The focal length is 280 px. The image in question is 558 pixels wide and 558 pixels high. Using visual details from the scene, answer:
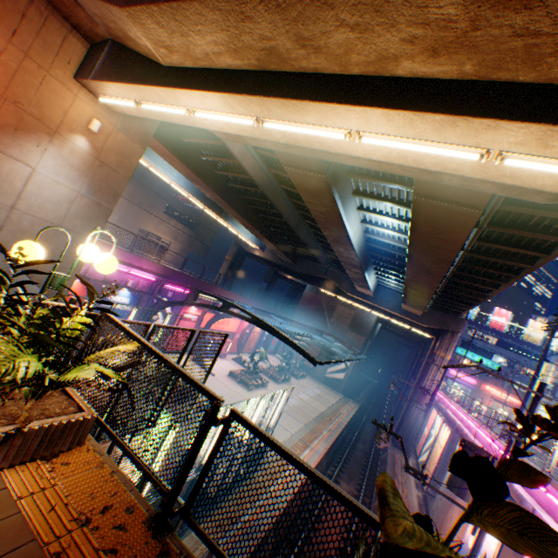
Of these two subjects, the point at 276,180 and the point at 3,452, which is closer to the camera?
the point at 3,452

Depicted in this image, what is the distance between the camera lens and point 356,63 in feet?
16.2

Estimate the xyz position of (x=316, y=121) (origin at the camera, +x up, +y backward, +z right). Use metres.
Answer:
(3.33, -5.91, 0.78)

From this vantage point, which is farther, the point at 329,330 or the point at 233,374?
the point at 329,330

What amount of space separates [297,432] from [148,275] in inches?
643

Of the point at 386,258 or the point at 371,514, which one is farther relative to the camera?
the point at 386,258

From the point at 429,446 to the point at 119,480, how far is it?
26.4 metres

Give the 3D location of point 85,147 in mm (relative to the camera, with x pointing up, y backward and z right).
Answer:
(4979, -10586, -7361)

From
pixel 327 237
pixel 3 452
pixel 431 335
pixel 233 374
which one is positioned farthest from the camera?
pixel 431 335

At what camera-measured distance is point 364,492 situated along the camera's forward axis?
65.8 ft

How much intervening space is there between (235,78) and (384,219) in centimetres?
1121

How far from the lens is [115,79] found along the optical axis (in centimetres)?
848

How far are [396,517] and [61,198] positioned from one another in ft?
44.2

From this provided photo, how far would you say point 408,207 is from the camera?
42.6 feet

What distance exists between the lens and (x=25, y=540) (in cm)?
212

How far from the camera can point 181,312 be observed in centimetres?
2430

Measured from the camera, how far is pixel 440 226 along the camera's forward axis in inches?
420

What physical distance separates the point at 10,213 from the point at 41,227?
38.5 inches

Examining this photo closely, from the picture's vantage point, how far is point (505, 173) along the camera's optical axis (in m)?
4.92

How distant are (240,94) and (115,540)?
7.46 metres

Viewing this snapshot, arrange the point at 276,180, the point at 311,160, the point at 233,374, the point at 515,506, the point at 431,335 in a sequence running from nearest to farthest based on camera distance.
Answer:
the point at 515,506, the point at 311,160, the point at 276,180, the point at 233,374, the point at 431,335

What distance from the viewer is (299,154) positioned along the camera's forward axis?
875cm

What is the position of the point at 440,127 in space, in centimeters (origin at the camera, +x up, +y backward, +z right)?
(251, -462, 268)
